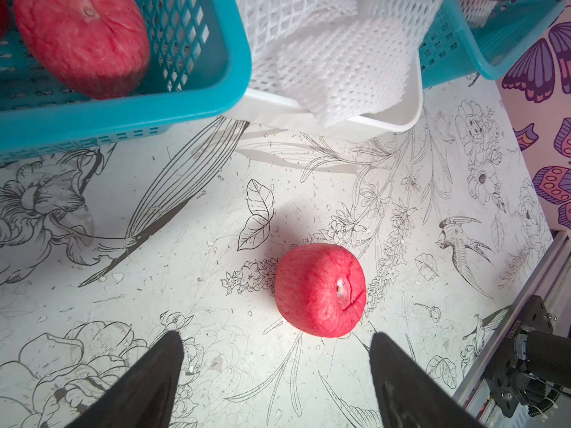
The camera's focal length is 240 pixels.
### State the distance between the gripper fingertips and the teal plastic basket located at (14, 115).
approx. 12.8 centimeters

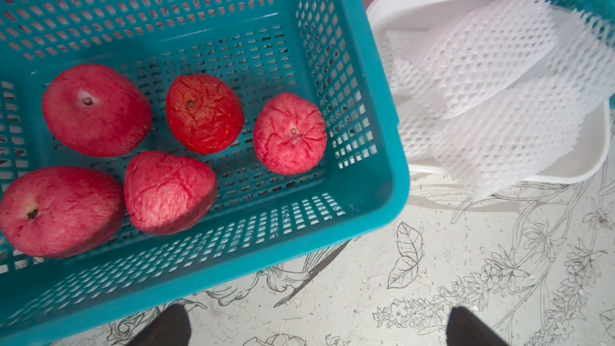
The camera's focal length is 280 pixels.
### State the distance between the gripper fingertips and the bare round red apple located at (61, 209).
approx. 22.7 centimeters

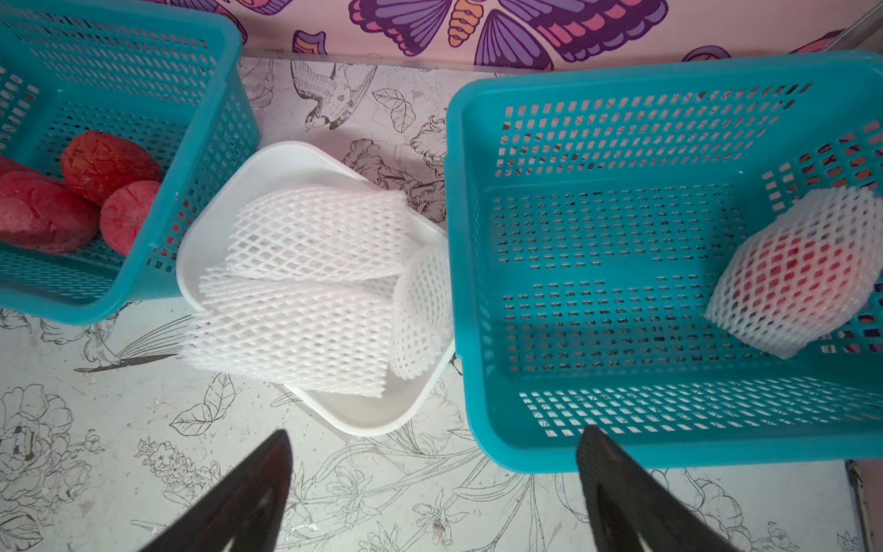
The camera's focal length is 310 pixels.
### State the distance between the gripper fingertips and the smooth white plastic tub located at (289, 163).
approx. 28.6 centimeters

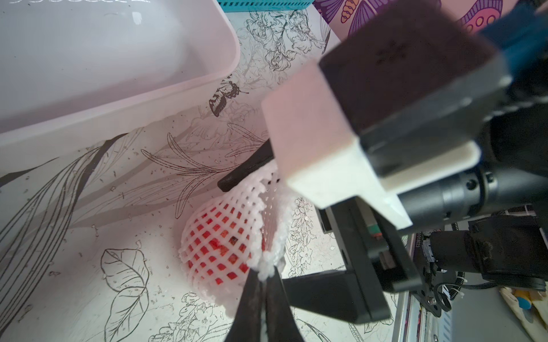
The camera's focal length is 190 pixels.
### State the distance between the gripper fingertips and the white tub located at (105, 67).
approx. 23.6 centimeters

